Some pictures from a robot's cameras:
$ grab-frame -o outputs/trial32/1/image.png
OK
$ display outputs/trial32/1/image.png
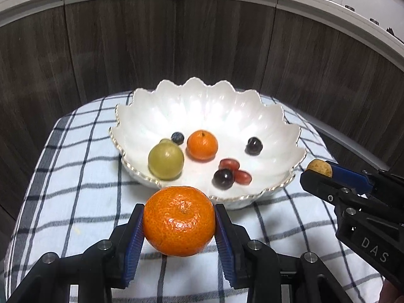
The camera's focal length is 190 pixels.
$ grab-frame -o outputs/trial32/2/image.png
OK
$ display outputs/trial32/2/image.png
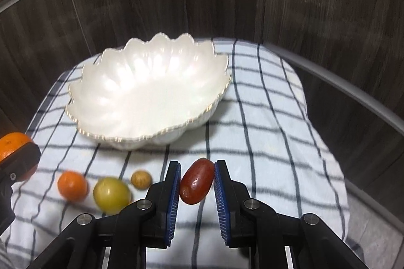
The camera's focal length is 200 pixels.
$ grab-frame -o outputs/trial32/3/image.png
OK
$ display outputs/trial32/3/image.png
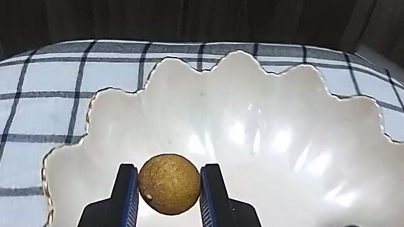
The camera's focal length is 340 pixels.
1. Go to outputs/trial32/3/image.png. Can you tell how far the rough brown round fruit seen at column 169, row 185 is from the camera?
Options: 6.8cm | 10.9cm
10.9cm
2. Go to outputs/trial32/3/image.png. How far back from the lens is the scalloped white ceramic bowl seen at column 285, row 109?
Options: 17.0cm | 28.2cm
28.2cm
